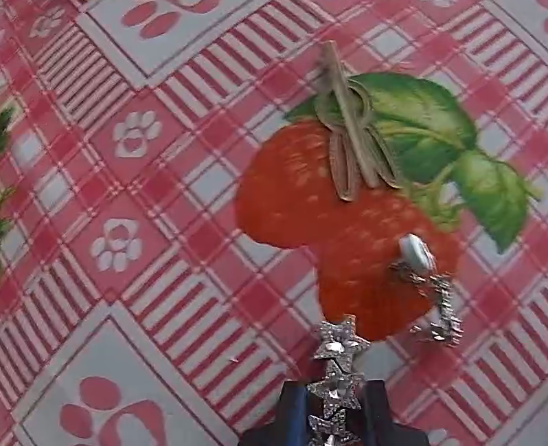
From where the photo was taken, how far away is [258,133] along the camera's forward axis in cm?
14.1

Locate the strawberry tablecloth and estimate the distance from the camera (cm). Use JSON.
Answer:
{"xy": [193, 228], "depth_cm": 13.7}

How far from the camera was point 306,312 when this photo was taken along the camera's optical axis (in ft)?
0.41

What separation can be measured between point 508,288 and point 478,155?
4.6cm

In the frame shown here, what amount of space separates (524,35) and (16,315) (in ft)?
0.74

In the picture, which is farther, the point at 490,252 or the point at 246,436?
the point at 490,252

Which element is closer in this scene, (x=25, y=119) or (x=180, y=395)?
(x=180, y=395)

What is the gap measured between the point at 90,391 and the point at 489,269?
0.14m

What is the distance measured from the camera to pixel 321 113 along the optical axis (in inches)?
5.48

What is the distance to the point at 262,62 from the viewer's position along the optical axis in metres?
0.15

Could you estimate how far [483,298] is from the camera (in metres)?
0.12

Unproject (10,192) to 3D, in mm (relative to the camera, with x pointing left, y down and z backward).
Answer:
(108, -16, -150)

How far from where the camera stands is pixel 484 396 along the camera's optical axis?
0.11 m

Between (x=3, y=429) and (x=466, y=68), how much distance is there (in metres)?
0.23

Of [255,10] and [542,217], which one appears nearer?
[542,217]

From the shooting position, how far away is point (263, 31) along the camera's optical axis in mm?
150

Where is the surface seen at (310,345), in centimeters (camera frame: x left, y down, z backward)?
(-1.1, 3.7, -12.4)

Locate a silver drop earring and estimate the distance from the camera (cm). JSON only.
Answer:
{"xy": [427, 290], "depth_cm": 12.1}

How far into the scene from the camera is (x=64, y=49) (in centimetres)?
16.2

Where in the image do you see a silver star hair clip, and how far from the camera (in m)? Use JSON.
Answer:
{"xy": [339, 359], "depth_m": 0.119}
